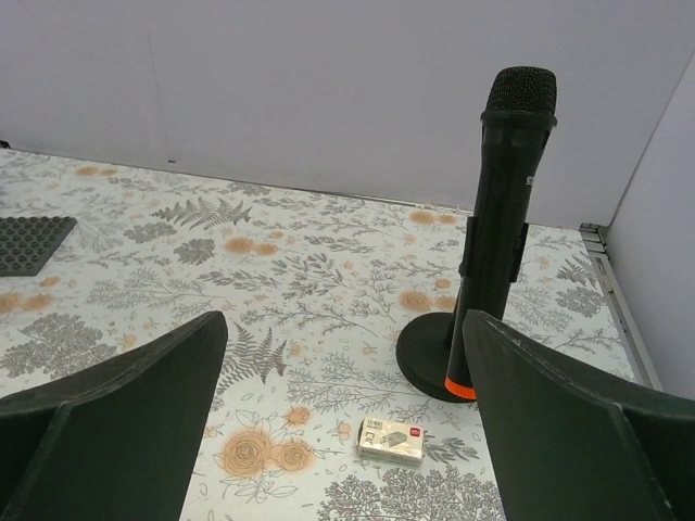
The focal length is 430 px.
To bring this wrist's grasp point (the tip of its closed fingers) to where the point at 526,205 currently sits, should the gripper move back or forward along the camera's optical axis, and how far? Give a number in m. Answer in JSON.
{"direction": "forward", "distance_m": 0.145}

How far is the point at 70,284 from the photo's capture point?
20.88 inches

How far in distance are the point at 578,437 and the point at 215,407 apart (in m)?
0.385

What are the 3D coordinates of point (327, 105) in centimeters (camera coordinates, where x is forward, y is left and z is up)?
(68.3, 3.3, 25.6)

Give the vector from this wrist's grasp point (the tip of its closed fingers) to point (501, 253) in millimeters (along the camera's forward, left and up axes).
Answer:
(153, -110, 28)

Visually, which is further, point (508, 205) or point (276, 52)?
point (276, 52)

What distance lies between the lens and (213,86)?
0.703 meters

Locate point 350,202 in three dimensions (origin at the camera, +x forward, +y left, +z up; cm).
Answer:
(72.1, -0.4, 10.6)

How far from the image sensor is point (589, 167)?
0.650 meters

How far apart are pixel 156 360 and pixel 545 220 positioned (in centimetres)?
73.3

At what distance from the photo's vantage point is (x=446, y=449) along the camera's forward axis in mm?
381

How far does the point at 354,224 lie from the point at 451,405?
0.333 meters

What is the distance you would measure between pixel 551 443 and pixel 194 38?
2.465ft

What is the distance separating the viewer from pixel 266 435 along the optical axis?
38.5cm

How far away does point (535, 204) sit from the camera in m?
0.705

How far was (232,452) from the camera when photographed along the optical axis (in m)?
0.371

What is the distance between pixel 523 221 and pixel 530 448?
231 millimetres

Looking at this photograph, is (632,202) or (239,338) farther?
(632,202)

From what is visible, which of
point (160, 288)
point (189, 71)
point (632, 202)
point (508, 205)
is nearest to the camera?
point (508, 205)

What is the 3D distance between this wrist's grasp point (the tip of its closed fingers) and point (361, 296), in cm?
38.7

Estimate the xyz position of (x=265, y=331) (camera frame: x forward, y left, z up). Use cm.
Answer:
(48.4, 9.3, -7.5)

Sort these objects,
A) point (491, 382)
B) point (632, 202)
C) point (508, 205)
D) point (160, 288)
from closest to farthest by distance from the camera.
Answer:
point (491, 382)
point (508, 205)
point (160, 288)
point (632, 202)

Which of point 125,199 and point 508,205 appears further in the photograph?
point 125,199

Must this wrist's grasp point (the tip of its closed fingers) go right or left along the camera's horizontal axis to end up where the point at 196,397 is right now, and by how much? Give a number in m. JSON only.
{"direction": "left", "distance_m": 0.041}

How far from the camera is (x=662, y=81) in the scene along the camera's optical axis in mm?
561

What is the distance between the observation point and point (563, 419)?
8.0cm

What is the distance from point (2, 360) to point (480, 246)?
482 millimetres
